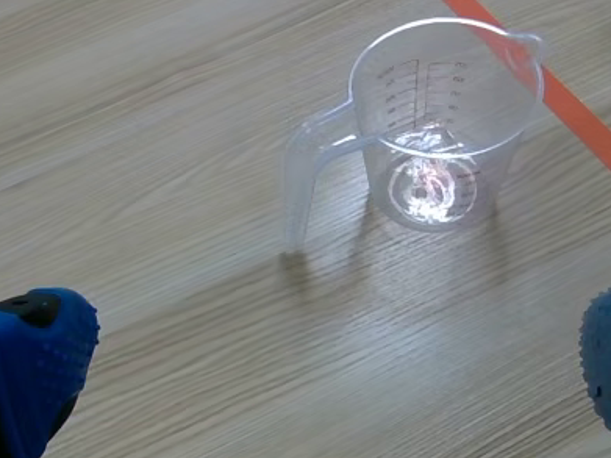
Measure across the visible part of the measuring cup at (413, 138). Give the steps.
True size ≈ 11.0 cm
Edge pixels: (398, 28), (426, 231)
Apparent size = √((426 − 398)² + (231 − 28)²) = 205 px
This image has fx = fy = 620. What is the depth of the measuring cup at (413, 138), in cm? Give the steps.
Distance = focal length × true size / apparent size = 620 × 11.0 / 205 = 33.3 cm
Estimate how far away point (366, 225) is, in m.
0.367
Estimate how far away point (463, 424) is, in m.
0.305
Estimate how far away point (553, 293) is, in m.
0.332
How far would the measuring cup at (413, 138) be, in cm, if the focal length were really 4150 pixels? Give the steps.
Distance = focal length × true size / apparent size = 4150 × 11.0 / 205 = 222.7 cm
